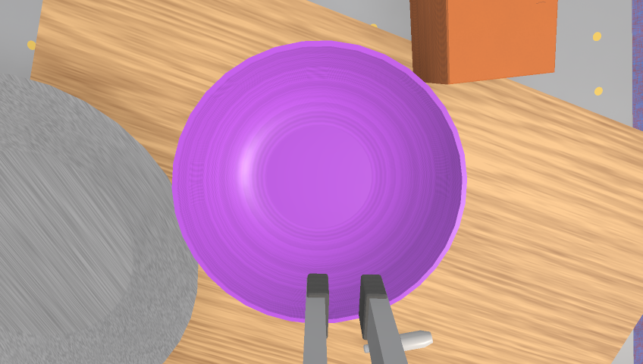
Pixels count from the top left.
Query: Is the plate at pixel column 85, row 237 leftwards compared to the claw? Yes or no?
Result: yes
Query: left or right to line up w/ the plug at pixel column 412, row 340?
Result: right
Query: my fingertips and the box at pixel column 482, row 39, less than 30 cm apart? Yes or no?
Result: yes
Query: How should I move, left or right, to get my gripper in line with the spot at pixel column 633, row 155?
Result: right
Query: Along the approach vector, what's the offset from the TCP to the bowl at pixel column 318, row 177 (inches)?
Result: 5.3 in
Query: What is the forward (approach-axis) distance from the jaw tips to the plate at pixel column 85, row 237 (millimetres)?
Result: 132 mm
